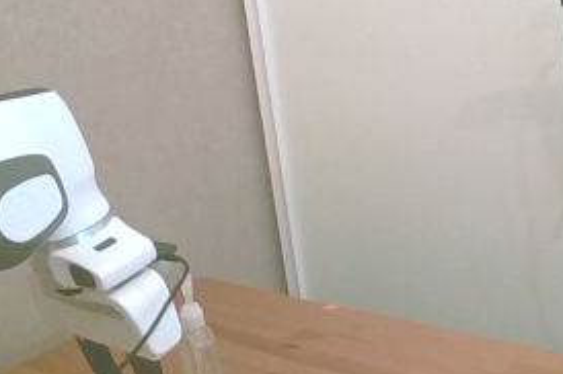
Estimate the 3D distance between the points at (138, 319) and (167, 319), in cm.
2.9
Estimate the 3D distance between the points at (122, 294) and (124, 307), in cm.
1.1
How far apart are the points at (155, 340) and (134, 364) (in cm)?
7.1
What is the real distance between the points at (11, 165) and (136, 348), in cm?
20.2
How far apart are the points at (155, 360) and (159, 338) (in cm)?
6.6
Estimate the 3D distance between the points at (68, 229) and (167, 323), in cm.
12.0
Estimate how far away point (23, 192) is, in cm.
64.9
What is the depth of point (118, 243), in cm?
73.1
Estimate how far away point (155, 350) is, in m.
0.722
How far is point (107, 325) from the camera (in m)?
0.759
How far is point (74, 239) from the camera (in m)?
0.724
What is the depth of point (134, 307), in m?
0.709
